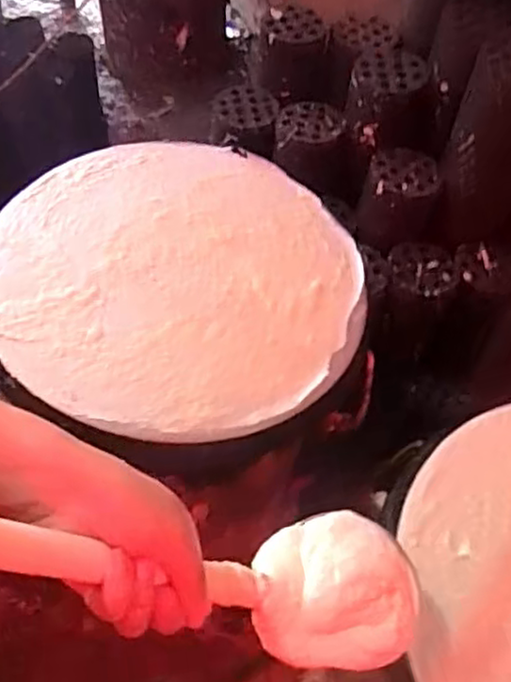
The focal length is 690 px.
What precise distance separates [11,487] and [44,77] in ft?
4.499

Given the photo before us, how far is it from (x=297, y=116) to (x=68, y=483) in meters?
0.801

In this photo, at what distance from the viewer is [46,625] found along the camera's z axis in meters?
1.256

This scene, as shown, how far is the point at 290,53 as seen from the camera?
3.380 ft

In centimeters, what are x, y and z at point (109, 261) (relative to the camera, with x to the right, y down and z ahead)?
(-14.5, -7.9, 65.7)

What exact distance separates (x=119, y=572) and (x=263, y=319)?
35.6 centimetres

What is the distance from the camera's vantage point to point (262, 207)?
0.740m

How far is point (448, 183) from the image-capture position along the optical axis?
3.105 feet

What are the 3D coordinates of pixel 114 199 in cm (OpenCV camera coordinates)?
(-15.4, -15.3, 72.2)

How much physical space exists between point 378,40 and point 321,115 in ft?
0.455

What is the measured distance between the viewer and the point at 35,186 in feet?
2.359

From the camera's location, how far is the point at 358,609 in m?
0.452

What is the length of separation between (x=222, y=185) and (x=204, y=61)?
4.374ft

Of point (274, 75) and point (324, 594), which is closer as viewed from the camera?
point (324, 594)

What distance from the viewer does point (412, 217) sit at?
0.981m

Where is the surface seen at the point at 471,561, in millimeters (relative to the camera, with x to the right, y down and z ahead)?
(160, 165, 561)

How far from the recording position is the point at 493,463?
2.019 feet

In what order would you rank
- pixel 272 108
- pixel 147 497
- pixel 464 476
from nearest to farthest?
pixel 147 497 → pixel 464 476 → pixel 272 108

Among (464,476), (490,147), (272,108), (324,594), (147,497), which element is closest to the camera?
(147,497)

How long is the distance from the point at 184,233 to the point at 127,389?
0.639ft

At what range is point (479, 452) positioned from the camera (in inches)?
24.34

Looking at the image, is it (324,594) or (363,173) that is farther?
(363,173)

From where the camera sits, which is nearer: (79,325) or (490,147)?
(79,325)
